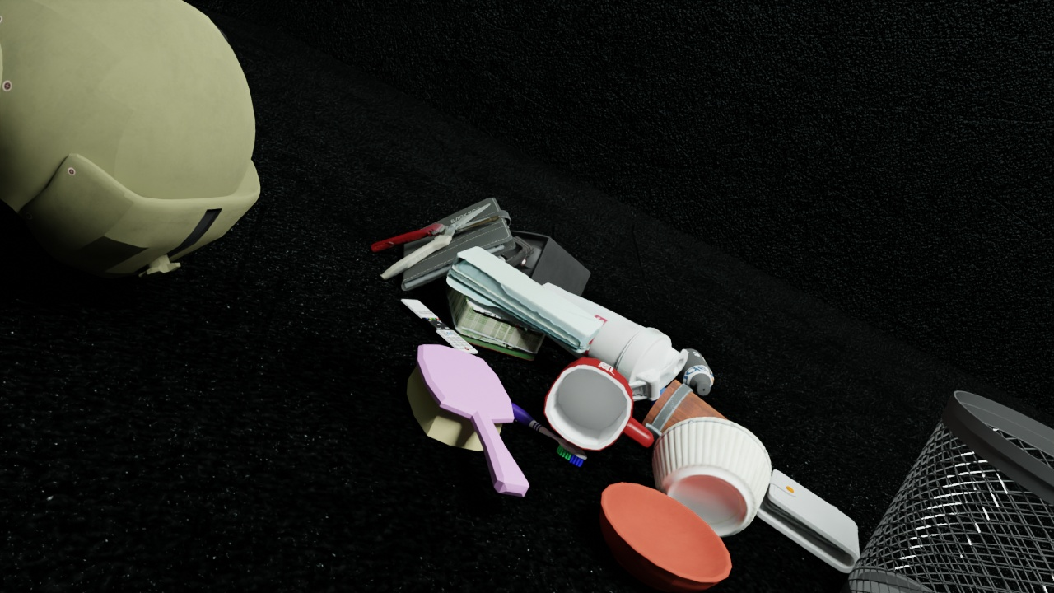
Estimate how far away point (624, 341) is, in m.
0.979
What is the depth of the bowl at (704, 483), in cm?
72.4
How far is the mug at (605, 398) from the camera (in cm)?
78.7
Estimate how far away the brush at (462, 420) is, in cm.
69.3
